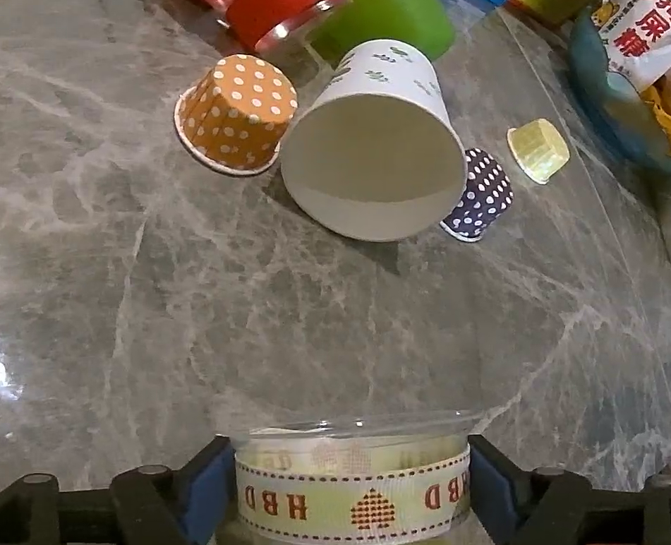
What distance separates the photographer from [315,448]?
0.363ft

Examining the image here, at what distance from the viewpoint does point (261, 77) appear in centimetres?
19.9

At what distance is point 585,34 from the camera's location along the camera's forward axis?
487mm

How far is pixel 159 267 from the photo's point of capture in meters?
0.172

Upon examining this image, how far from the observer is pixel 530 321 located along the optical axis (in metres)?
0.290

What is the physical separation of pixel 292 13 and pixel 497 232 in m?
0.175

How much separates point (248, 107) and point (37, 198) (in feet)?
0.268

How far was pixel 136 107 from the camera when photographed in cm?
19.3

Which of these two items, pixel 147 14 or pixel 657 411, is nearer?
pixel 147 14

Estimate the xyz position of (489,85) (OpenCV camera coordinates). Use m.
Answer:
(0.124, -0.155, 0.400)

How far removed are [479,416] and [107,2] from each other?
0.858 ft

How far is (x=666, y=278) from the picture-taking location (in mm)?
497

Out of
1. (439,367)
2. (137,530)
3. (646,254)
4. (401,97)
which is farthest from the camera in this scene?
(646,254)

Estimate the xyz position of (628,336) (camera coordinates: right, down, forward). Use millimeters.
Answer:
(233, 46, 371)

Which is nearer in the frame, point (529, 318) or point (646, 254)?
point (529, 318)

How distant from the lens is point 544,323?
11.74 inches

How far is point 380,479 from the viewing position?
10.8cm

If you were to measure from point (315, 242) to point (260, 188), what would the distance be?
0.032 metres

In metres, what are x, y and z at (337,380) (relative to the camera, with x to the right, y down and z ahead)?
(0.001, 0.040, 0.194)

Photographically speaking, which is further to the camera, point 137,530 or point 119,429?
point 119,429

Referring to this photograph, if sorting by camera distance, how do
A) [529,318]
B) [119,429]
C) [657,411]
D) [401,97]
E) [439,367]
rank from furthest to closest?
[657,411] > [529,318] > [439,367] > [401,97] > [119,429]

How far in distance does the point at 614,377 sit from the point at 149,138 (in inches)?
12.91

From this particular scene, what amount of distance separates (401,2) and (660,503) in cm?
25.4
